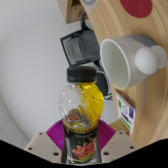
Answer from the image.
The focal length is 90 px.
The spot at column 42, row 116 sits 158 cm from the camera.
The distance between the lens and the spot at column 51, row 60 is 136 cm.
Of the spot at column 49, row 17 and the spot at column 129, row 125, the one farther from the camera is the spot at column 49, row 17.
